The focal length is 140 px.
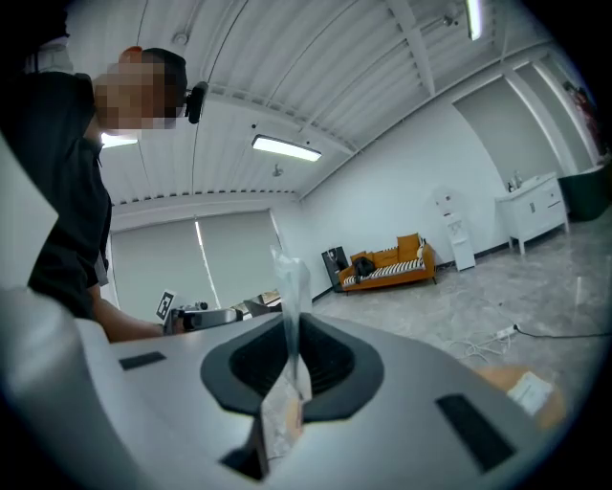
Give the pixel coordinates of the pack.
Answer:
(288, 287)

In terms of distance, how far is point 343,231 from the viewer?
11.305 ft

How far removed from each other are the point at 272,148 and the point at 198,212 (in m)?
2.007

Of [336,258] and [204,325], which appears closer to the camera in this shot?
[204,325]

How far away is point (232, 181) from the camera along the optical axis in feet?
8.468

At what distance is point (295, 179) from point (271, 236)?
1.550 m

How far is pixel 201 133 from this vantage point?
1.360 metres

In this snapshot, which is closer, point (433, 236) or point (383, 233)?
point (433, 236)

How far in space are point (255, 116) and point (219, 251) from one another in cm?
244.8

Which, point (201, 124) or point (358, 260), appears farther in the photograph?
point (358, 260)

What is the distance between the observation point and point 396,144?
212.2 cm

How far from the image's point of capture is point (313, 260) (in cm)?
393.8

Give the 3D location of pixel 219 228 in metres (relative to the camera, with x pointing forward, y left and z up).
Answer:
(2.850, 1.700, 0.333)

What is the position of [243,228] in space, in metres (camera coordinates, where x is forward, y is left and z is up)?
(3.175, 1.277, 0.357)

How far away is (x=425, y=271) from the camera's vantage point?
5.591 ft

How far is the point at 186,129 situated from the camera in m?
1.201

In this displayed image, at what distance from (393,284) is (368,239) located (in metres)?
1.079

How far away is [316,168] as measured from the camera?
10.445 ft
